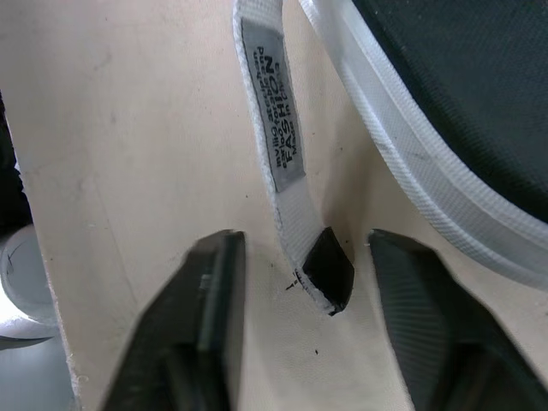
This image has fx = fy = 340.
1. Distance from the surface at [329, 315] to the surface at [513, 74] (centimetres)?
around 7.4 cm
2. The surface at [79, 360] and the surface at [271, 169]: which is further from the camera?
the surface at [79, 360]
3. What's the range from the camera to the surface at [89, 134] (centimetres)?
around 11.6 cm
4. Which is closer: the surface at [250, 33], the surface at [329, 315]?
the surface at [250, 33]
5. How far is the surface at [513, 74] from me, looking through this camera (centimetres)?
around 7.1 cm
6. Looking at this photo, what's the depth of the surface at [205, 304] (centimetres)?
around 6.3 cm
7. Kindly provide the distance between the surface at [79, 360] and the surface at [250, 33]. Answer in centimetres.
around 10.6 cm
